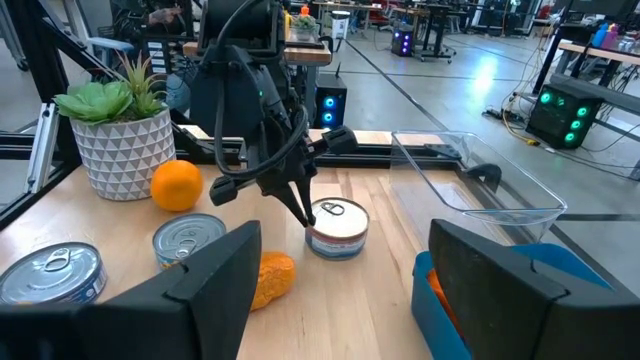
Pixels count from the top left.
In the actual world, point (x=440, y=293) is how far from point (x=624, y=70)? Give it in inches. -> ~158.2 in.
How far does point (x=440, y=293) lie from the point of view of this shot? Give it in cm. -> ~31.4 cm.
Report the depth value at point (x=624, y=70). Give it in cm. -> ~302.8 cm.
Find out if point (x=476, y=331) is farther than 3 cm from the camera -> Yes.
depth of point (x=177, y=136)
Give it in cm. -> ~59.1 cm.
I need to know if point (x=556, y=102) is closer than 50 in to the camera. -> No.
